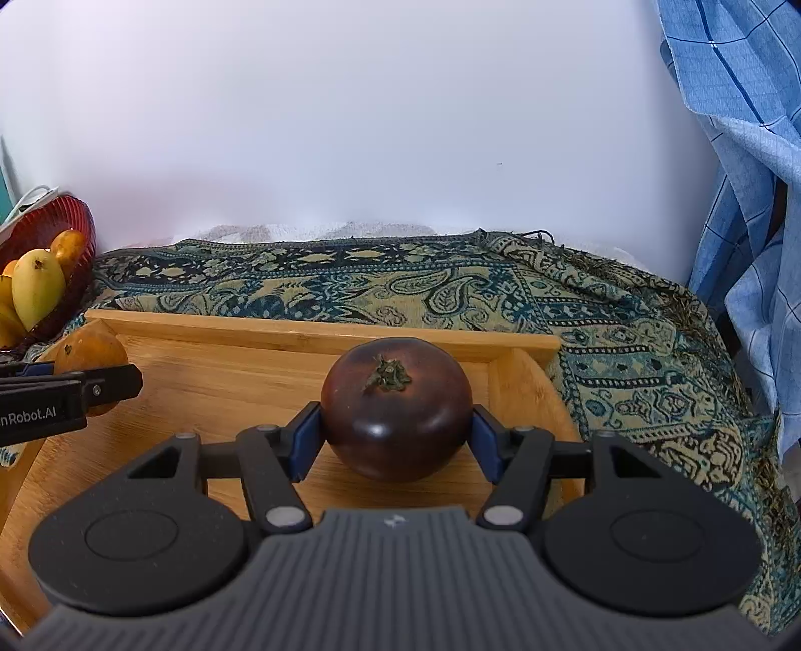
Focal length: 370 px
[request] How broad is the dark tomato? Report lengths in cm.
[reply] 5 cm
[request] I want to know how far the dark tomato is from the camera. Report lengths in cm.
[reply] 12 cm
